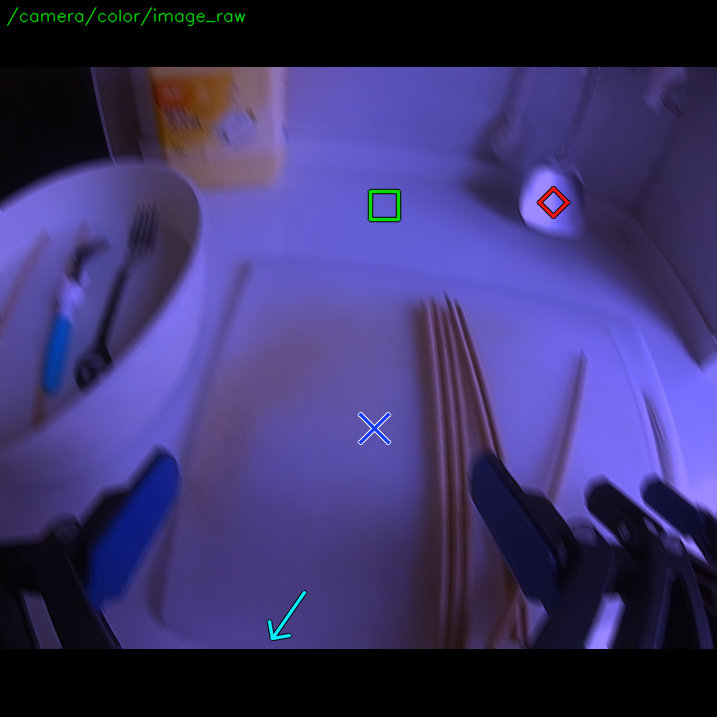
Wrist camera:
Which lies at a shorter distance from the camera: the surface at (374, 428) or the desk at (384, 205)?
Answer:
the surface at (374, 428)
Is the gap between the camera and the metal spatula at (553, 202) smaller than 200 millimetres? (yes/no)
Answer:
no
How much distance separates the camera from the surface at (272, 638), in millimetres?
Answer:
about 133 millimetres
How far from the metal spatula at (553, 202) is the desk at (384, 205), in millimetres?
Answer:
about 203 millimetres
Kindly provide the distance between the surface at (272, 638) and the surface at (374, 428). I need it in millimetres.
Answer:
about 128 millimetres
